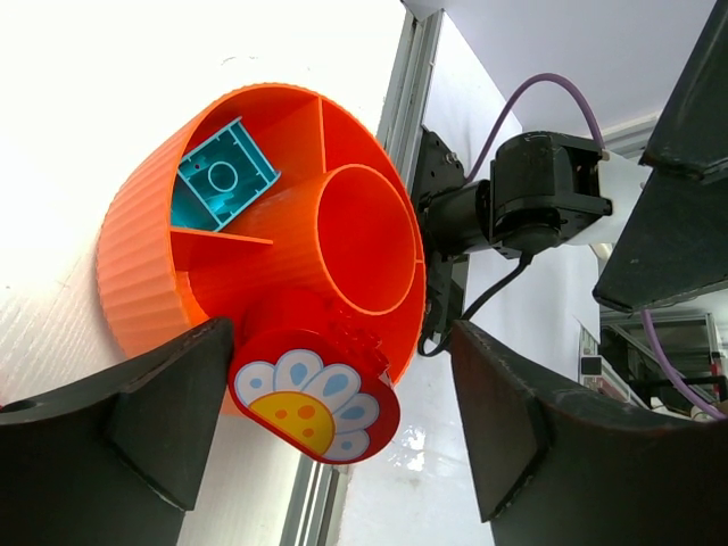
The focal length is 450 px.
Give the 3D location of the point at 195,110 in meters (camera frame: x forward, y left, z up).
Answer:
(0.266, 0.096, 0.100)

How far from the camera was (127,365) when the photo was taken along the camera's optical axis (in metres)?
0.10

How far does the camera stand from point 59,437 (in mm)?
65

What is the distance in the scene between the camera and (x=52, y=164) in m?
0.21

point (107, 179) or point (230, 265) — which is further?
point (107, 179)

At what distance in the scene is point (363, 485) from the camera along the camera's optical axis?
1.042 feet

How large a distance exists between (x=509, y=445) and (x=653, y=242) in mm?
101

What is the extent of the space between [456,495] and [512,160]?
29.6 centimetres

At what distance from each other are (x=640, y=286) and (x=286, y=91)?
0.523ft

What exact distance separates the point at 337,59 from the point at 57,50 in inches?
8.60

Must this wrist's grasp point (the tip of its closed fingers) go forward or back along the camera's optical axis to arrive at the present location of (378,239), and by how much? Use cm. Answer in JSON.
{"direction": "forward", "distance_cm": 6.1}

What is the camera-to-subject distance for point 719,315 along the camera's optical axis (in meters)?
2.33

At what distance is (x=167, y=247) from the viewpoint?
5.55 inches

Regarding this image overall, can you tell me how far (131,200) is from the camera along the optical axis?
0.17 metres

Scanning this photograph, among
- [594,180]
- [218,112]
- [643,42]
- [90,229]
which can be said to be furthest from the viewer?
[643,42]

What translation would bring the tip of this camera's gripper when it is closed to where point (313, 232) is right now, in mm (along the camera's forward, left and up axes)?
(8, 9, 32)

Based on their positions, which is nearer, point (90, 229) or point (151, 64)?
point (90, 229)

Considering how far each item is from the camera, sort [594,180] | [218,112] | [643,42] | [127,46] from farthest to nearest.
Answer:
1. [643,42]
2. [594,180]
3. [127,46]
4. [218,112]

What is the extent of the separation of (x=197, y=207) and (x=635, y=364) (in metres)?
3.17

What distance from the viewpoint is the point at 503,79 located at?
1.994ft

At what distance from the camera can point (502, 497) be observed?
0.10 m

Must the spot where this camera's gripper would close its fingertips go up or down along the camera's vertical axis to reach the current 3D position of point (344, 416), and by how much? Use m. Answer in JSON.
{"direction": "down", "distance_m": 0.029}

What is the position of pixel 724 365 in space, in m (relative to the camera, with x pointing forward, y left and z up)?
(2.017, -1.684, -0.403)

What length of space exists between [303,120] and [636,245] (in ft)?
0.48

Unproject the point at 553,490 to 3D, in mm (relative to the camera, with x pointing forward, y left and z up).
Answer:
(72, -32, -35)

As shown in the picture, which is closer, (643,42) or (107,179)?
(107,179)

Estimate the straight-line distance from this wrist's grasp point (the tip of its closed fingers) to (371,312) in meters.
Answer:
0.03
